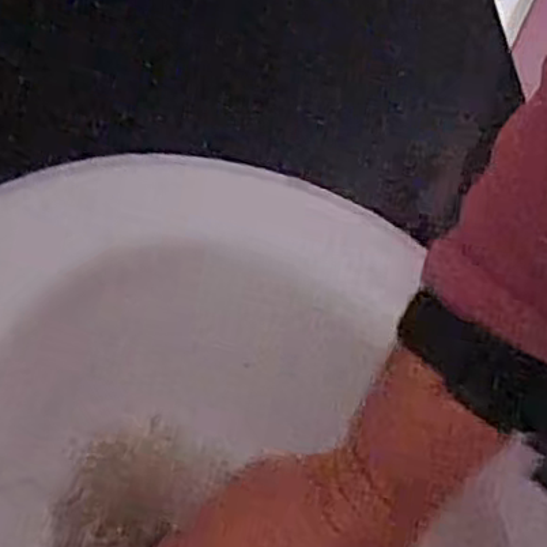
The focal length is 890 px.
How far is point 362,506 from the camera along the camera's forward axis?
0.39 m

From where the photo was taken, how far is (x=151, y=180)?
512 millimetres

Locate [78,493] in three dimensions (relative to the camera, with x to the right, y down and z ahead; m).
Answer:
(-0.114, 0.128, 0.526)

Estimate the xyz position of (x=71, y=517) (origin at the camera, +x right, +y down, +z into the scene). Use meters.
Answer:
(-0.117, 0.141, 0.524)

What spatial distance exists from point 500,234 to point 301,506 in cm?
14.4

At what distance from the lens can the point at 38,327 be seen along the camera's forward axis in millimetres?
519

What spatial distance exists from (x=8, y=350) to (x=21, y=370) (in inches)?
0.55

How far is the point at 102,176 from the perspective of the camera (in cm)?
51.4

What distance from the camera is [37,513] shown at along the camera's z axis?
0.52 m

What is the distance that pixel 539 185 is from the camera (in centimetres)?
33.6

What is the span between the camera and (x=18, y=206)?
0.51m

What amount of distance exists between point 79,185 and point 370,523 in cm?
25.2

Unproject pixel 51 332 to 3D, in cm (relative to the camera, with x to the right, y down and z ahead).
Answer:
(-12.9, 3.4, 52.0)

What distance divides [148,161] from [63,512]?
0.21 metres

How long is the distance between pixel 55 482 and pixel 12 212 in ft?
0.52

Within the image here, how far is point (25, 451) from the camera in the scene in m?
0.52

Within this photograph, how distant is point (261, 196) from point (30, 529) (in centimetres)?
23.0

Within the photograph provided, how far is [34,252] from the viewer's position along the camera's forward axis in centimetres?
50.8
